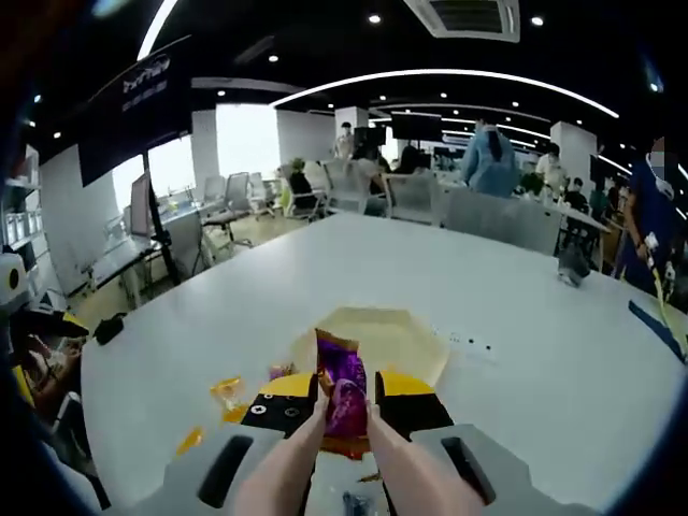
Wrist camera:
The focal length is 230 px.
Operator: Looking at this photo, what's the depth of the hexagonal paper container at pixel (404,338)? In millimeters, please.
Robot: 333 mm
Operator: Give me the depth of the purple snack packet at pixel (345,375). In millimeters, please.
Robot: 119 mm
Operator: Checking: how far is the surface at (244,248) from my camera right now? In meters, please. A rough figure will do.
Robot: 2.68 m
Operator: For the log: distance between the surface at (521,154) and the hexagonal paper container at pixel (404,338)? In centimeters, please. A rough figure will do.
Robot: 661 cm
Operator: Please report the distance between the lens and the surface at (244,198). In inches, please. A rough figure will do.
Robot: 98 in
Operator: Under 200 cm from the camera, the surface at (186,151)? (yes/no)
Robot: No
